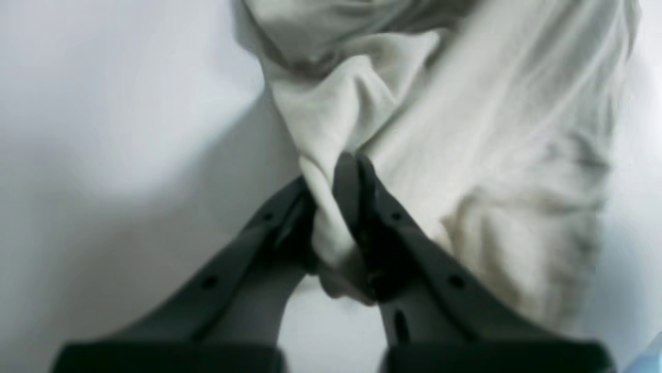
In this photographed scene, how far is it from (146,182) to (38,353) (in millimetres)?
118

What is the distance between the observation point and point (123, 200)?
0.615 ft

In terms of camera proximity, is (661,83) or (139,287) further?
(661,83)

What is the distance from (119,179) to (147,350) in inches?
7.61

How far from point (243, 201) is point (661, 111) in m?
0.358

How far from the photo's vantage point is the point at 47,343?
0.166m

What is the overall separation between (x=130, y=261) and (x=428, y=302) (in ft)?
0.643

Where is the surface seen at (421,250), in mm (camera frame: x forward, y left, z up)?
(73, -22, -16)

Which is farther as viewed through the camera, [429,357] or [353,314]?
[353,314]

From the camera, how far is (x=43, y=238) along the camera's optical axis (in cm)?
17.9

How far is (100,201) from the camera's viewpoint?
0.186m

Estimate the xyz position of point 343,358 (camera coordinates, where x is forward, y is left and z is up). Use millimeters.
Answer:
(177, -4, -106)

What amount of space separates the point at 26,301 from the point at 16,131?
0.113 metres

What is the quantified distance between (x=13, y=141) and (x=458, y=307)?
0.282 metres

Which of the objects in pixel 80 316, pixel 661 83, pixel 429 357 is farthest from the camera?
pixel 661 83

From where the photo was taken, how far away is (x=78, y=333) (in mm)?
168

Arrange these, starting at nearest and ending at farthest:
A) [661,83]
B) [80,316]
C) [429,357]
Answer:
[429,357], [80,316], [661,83]

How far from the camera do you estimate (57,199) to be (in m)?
0.183

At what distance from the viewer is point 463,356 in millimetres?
40

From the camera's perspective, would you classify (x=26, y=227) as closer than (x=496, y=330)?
No

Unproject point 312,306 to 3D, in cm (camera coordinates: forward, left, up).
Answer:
(18.0, 1.6, -7.5)

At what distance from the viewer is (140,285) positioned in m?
0.178

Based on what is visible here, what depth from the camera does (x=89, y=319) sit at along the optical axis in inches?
6.74
